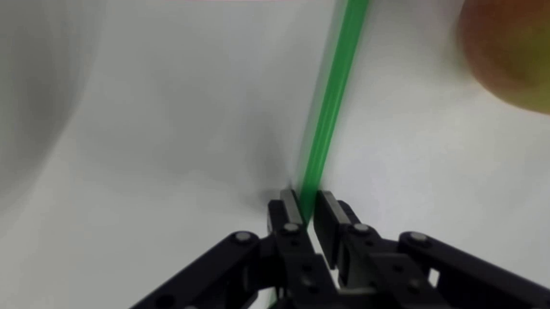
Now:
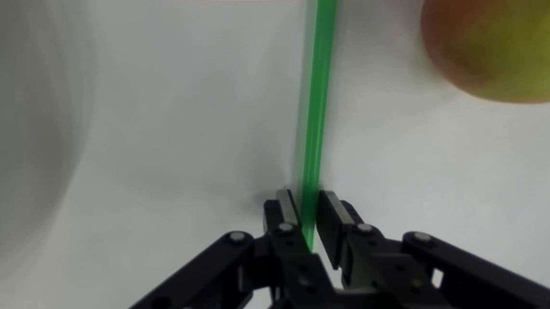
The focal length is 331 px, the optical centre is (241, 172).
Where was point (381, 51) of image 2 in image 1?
[412, 37]
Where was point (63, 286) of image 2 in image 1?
[44, 242]
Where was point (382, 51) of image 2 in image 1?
[413, 37]
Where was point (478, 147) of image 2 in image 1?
[485, 150]
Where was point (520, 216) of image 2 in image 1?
[508, 221]
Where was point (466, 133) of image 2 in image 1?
[477, 134]
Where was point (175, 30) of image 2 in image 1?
out of view
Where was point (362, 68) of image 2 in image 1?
[390, 53]
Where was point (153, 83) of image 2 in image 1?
[166, 36]
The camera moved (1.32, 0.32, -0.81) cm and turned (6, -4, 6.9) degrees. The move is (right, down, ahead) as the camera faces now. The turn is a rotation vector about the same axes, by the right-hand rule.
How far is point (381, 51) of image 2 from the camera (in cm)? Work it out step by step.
Same point in image 1: (412, 37)
Lens distortion: small
With the camera's turn undone = (412, 37) rotated by (-6, 4, -6.9) degrees = (419, 51)
Disparity in x = 419 - 381 = 38 px
Pixels from centre = 419 - 241 = 178 px
Depth = (focal length * move right - pixels from centre * move ahead) / disparity = (331 * 1.32 - 178 * (-0.81)) / 38 = (436.92 - (-144.18)) / 38 = 581.1 / 38 = 15.3 cm
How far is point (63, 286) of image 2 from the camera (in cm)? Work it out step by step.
Same point in image 1: (44, 242)
Lens distortion: small
With the camera's turn undone = (44, 242) rotated by (-6, 4, -6.9) degrees = (80, 298)
Disparity in x = 80 - 63 = 17 px
Pixels from centre = 80 - 241 = -161 px
Depth = (focal length * move right - pixels from centre * move ahead) / disparity = (331 * 1.32 - (-161) * (-0.81)) / 17 = (436.92 - 130.41) / 17 = 306.51 / 17 = 18.0 cm
